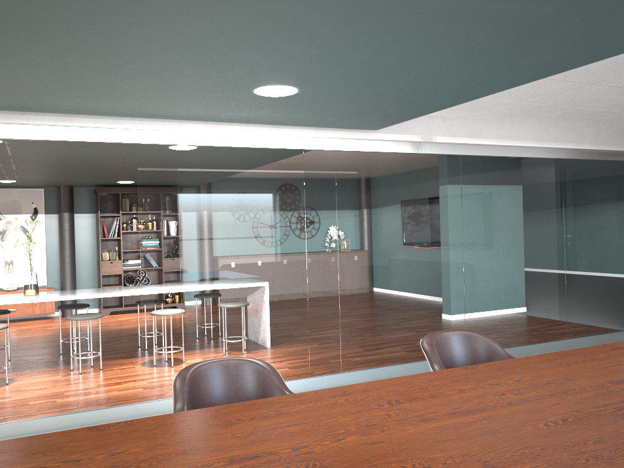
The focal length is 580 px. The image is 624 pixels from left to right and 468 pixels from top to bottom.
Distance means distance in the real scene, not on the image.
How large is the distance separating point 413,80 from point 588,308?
3.92 meters

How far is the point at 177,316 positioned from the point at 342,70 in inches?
85.4

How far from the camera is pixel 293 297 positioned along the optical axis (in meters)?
4.48

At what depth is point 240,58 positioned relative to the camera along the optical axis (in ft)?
8.55

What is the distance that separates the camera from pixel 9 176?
24.0ft

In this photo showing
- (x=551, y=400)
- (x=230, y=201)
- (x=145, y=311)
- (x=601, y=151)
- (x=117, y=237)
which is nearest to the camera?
(x=551, y=400)

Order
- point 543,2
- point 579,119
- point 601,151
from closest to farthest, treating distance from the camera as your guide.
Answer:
1. point 543,2
2. point 579,119
3. point 601,151

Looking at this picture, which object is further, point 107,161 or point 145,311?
point 107,161

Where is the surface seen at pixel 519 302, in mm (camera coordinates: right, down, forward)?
(1962, 651, 5495)

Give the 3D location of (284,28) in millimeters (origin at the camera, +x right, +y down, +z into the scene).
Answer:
(-106, -795, 2236)

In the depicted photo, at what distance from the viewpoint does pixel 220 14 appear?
2.07m

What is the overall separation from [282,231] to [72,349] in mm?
3358

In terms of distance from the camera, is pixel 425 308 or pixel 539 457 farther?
pixel 425 308

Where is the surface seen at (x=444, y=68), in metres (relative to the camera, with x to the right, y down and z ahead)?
(0.66, -0.82, 2.88)

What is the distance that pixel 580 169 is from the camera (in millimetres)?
5854

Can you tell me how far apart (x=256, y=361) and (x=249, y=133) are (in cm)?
236

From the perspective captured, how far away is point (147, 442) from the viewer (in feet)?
4.98

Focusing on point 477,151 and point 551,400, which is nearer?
point 551,400

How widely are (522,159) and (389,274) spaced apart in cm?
183

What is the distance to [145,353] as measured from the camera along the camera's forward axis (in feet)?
13.2

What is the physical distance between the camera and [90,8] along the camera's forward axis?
1.97 meters

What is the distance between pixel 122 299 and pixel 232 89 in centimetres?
668

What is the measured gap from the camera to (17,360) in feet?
19.3
